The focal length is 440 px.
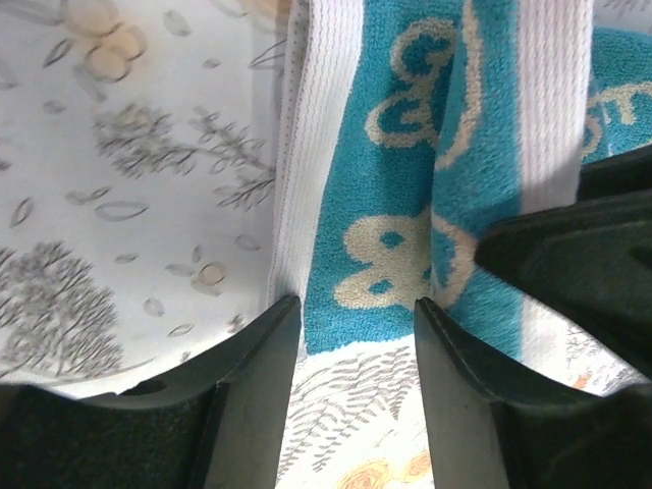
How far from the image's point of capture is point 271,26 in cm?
11.3

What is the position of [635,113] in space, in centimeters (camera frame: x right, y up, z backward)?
(11.4, 4.8, -15.2)

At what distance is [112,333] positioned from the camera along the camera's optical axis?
0.434 ft

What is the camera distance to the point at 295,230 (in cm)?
13.8

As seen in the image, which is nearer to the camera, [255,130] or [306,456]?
[255,130]

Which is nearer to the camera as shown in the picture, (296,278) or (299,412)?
(296,278)

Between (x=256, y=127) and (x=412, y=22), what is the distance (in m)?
0.054

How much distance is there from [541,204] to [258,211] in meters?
0.081

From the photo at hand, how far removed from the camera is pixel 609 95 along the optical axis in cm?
14.8

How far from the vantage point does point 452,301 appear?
13.2 cm

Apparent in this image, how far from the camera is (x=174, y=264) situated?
13.1cm

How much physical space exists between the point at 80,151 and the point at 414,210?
0.314ft

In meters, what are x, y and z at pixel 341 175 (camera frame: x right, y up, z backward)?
(0.005, 0.021, -0.135)

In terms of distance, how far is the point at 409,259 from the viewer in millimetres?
153

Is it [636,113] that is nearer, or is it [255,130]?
[255,130]

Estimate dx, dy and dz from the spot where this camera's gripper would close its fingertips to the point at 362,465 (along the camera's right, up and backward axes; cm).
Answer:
(0.8, -9.2, -7.4)

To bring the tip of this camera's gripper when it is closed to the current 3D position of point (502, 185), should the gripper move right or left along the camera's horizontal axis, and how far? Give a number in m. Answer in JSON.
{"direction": "right", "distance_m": 0.036}

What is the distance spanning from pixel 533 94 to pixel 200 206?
0.092 m

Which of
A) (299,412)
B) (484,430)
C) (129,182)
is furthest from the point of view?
(299,412)

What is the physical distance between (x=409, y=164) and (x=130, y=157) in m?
0.079

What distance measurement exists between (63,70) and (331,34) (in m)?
0.063

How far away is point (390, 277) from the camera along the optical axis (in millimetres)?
155

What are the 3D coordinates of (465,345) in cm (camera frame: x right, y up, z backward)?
(3.1, -2.3, -9.6)

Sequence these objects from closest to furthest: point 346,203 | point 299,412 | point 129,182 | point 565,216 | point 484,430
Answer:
1. point 484,430
2. point 565,216
3. point 129,182
4. point 346,203
5. point 299,412

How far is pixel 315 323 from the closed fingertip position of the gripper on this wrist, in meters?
0.018

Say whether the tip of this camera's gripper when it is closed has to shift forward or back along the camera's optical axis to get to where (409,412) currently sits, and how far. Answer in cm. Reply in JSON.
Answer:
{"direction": "forward", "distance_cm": 7.1}

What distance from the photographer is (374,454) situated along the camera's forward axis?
22.2cm
